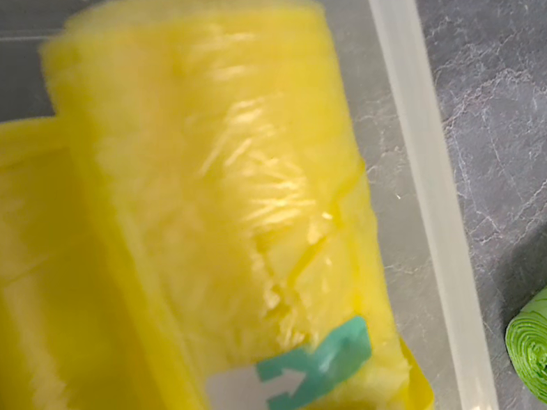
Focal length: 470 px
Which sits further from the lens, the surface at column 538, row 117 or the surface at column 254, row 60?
the surface at column 538, row 117
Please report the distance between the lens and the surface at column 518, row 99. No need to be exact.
approximately 0.22 metres
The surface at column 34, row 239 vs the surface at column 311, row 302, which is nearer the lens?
the surface at column 311, row 302
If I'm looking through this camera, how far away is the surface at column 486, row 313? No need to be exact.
approximately 0.21 metres
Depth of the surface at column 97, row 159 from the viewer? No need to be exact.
approximately 0.08 metres
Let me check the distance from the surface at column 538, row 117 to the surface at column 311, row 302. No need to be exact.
approximately 0.20 metres
